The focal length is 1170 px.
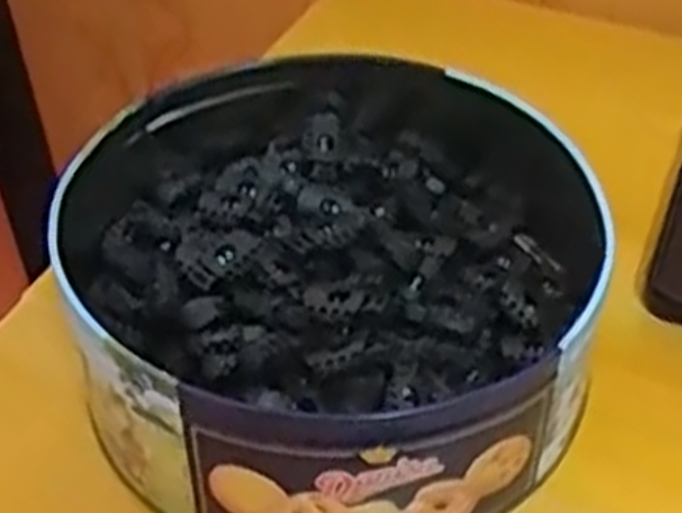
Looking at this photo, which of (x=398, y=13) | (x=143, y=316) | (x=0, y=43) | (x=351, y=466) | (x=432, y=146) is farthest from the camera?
(x=0, y=43)

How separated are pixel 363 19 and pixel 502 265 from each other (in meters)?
0.23

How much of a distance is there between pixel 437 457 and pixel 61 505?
15.0cm

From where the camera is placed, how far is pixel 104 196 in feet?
1.44

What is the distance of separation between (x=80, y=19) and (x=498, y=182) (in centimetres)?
35.9

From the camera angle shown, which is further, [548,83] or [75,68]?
[75,68]

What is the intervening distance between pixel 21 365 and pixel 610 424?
8.88 inches

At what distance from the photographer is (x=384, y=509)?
1.192 ft

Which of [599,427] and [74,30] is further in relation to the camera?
[74,30]

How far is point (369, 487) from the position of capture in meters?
0.35

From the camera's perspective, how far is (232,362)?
15.31 inches

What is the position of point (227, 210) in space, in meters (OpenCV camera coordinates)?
(-0.043, -0.017, 0.441)

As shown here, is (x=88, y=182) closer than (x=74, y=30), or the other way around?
(x=88, y=182)

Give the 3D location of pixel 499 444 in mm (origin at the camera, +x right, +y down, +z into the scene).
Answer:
(49, 59, 361)

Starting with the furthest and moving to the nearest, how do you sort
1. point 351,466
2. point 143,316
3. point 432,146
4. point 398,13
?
1. point 398,13
2. point 432,146
3. point 143,316
4. point 351,466

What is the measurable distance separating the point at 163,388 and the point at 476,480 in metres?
0.10

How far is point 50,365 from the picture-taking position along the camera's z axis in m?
0.46

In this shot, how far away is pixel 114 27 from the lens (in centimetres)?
75.8

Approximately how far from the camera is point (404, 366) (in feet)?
1.30

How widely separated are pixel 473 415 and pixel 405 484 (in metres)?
0.03

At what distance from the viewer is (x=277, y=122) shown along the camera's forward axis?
0.49 meters

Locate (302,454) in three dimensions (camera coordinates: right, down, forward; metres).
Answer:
(-0.011, 0.059, 0.347)

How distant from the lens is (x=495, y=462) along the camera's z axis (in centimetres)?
36.5
